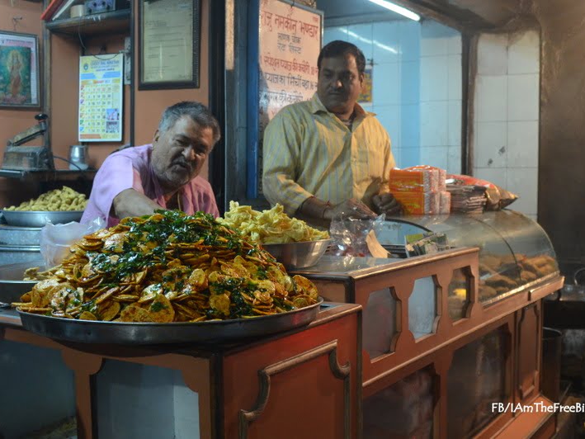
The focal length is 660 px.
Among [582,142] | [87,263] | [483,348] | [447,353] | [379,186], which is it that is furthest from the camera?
[582,142]

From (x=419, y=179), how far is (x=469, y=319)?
951 mm

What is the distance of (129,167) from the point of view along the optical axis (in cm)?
247

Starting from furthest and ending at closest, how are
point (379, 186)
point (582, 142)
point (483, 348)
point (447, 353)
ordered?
1. point (582, 142)
2. point (379, 186)
3. point (483, 348)
4. point (447, 353)

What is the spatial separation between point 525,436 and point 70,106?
418 centimetres

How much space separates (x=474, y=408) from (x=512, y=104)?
3508mm

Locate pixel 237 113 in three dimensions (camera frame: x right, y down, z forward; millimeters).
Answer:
(-321, -616, 3858)

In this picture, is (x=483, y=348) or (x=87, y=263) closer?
(x=87, y=263)

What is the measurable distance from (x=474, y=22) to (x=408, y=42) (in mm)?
748

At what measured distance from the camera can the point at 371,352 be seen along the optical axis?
205 centimetres

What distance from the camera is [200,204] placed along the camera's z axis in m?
2.91

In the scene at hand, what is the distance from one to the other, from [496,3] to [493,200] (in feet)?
6.31

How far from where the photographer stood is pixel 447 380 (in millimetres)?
2631

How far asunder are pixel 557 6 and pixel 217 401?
17.1 feet

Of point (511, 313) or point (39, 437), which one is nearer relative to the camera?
point (39, 437)

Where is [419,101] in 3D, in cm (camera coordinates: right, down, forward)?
(115, -108, 603)

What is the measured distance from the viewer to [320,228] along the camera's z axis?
3223 mm

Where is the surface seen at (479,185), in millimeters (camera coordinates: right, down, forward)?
(1076, -197, 3818)

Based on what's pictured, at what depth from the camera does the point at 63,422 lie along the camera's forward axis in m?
1.75

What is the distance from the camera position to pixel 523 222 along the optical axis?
150 inches

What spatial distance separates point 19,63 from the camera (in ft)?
16.9

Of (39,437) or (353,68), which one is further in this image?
(353,68)

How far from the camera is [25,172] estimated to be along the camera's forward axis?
4.80m
